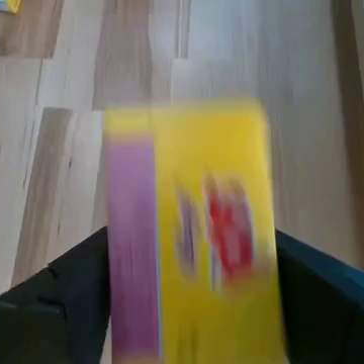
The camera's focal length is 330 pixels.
Prompt: Looking at the wrist camera feed, what's the up/down separation between the yellow cereal box at [189, 223] and the gripper's pointing line?
Response: 2cm up

Prompt: Could you estimate how far the yellow cereal box at [189, 223] is from the camera?
Response: Around 8cm

